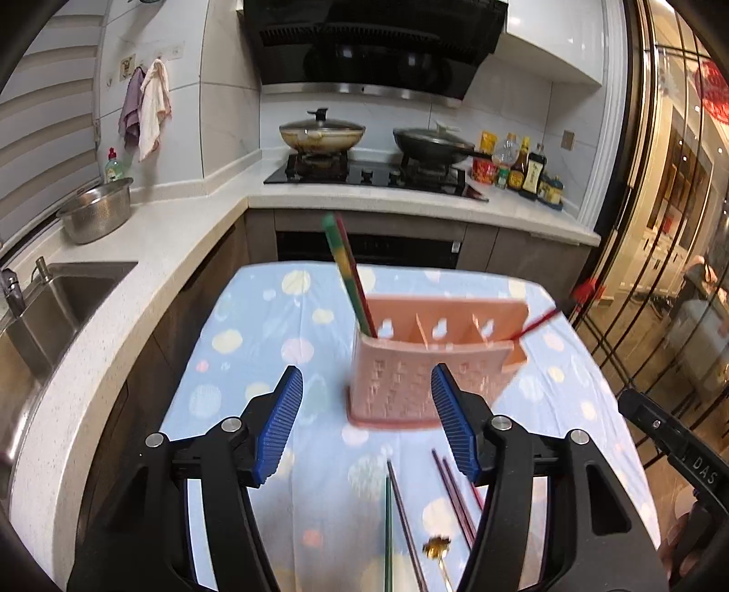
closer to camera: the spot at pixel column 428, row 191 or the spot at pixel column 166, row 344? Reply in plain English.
The nearer one is the spot at pixel column 166, row 344.
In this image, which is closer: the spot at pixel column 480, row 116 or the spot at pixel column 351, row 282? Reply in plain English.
That's the spot at pixel column 351, row 282.
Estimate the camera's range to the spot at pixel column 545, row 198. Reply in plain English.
40.8 in.
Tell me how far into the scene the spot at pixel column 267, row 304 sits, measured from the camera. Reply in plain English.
Roughly 17.4 in from the viewpoint.
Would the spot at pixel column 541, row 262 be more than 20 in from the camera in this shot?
yes
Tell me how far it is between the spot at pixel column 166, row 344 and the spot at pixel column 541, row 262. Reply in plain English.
About 45.7 in.
